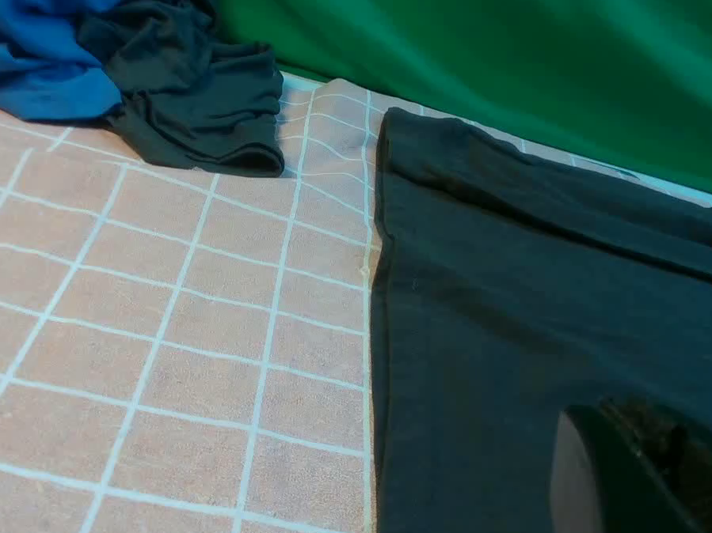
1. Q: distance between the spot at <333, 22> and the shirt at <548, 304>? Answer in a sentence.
Taking depth into account, the spot at <333, 22> and the shirt at <548, 304> are 30.8 cm apart.
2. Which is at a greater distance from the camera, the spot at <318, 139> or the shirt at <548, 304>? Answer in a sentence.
From the camera's viewpoint, the farther of the spot at <318, 139> and the shirt at <548, 304> is the spot at <318, 139>.
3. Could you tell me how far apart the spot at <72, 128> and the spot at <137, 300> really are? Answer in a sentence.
The Euclidean distance from the spot at <72, 128> to the spot at <137, 300> measures 16.5 cm.
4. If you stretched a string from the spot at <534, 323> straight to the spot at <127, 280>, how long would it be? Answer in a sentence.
The 3D distance between the spot at <534, 323> and the spot at <127, 280> comes to 22.1 cm.
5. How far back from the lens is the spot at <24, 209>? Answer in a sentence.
The distance from the camera to the spot at <24, 209> is 36.0 cm.
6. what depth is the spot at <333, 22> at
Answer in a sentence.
The camera is separated from the spot at <333, 22> by 59.5 cm.
